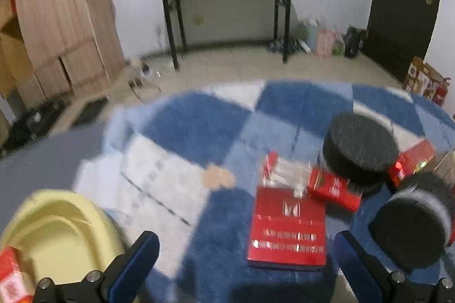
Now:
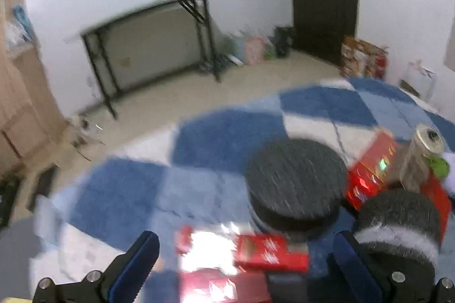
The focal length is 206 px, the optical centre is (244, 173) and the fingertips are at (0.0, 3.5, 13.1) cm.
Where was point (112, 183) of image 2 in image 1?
[195, 111]
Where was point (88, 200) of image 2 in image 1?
[167, 119]
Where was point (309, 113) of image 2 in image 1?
[373, 107]
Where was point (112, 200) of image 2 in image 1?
[193, 123]
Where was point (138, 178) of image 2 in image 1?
[222, 113]
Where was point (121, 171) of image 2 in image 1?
[205, 104]
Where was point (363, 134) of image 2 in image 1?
[412, 138]
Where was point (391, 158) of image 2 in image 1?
[428, 161]
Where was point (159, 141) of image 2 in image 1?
[245, 90]
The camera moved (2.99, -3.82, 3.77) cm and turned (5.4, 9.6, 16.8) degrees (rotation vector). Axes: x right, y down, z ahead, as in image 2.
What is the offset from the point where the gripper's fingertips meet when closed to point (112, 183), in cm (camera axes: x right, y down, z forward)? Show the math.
Same point in image 1: (195, 111)
Lens distortion: too large to triangulate
Estimated depth ≈ 18.7 cm
Right of the camera ≈ -14.1 cm
Down from the camera ≈ 1.2 cm
Offset = (right, down, depth) − fingertips = (-14.1, 1.2, 18.7) − (0.0, 3.5, 13.1) = (-14.1, -2.3, 5.6) cm
Between the fingers? no
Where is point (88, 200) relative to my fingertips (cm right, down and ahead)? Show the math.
Same point in image 1: (167, 119)
Lens distortion: too large to triangulate
Estimated depth ≈ 17.5 cm
Right of the camera ≈ -17.0 cm
Down from the camera ≈ 3.0 cm
Offset = (right, down, depth) − fingertips = (-17.0, 3.0, 17.5) − (0.0, 3.5, 13.1) = (-17.0, -0.5, 4.4) cm
Between the fingers? no
